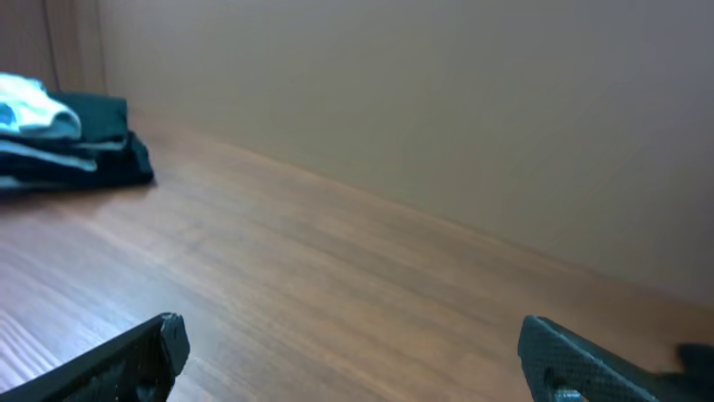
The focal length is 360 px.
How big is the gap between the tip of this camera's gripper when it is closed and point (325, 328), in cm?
30.3

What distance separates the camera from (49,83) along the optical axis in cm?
83.2

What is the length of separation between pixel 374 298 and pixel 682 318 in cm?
43.6

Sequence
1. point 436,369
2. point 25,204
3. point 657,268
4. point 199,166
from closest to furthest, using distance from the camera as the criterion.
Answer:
point 436,369, point 25,204, point 657,268, point 199,166

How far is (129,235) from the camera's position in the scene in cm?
46.4

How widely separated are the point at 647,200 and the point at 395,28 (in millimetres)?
447

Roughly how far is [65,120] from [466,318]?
0.589 m

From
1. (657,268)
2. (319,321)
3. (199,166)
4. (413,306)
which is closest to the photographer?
(319,321)

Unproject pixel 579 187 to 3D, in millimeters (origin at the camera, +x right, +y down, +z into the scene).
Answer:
(337, -19, 536)

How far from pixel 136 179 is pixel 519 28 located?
614mm

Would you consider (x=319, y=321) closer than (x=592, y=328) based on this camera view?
Yes

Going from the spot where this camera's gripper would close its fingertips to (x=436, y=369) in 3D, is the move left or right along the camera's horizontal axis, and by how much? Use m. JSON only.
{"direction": "right", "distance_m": 0.082}

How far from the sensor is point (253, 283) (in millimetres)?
422

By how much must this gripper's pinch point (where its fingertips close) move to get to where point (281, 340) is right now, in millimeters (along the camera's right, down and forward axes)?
(-71, 104, 263)

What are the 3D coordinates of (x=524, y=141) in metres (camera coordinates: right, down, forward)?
(0.260, -0.089, 0.547)

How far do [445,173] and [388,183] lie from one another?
0.108 meters

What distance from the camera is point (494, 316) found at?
43.8 centimetres

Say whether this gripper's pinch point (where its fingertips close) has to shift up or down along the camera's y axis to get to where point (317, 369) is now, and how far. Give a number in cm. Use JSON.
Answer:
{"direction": "down", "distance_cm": 12.2}

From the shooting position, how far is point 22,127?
459 millimetres

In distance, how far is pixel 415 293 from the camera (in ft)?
1.492

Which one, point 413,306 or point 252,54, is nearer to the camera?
point 413,306

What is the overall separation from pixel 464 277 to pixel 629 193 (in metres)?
0.267

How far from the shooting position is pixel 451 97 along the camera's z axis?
0.571m

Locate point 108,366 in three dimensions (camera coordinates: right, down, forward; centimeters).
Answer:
(-4.5, 3.1, 6.6)

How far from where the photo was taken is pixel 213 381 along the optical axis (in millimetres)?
307

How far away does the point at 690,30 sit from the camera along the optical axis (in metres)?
0.424

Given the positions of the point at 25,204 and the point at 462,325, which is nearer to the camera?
the point at 462,325
